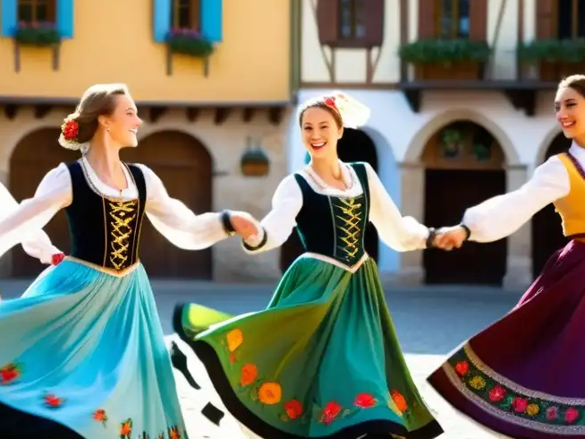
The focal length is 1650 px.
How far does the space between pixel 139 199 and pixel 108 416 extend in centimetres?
102

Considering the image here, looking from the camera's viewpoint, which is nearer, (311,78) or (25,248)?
(25,248)

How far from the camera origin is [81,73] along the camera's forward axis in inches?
1034

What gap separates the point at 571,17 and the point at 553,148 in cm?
263

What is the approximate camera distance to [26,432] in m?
6.09

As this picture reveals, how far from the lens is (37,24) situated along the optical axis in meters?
25.8

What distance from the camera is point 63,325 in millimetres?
6492

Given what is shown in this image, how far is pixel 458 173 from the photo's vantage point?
28.0 meters

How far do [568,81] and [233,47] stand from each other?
19.8 meters

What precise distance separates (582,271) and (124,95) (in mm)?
2066

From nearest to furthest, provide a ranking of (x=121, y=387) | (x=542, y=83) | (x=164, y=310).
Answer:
1. (x=121, y=387)
2. (x=164, y=310)
3. (x=542, y=83)

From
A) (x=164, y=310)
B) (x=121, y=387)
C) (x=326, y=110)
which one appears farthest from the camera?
(x=164, y=310)

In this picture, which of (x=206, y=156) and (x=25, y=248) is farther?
(x=206, y=156)

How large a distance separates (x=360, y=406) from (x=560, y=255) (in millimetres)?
1089

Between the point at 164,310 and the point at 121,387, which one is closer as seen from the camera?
the point at 121,387

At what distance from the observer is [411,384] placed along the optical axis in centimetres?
725

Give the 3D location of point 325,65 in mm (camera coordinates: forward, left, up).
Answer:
(27181, -534, 2513)

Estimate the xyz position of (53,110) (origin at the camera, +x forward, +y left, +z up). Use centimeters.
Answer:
(2663, 386, 175)

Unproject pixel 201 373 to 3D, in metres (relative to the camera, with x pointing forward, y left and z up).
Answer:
(6.99, 0.39, -0.65)

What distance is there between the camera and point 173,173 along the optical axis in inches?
1085

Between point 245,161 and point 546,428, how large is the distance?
2042cm

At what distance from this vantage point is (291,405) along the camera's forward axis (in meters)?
7.01

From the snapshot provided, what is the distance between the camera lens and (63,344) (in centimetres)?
646
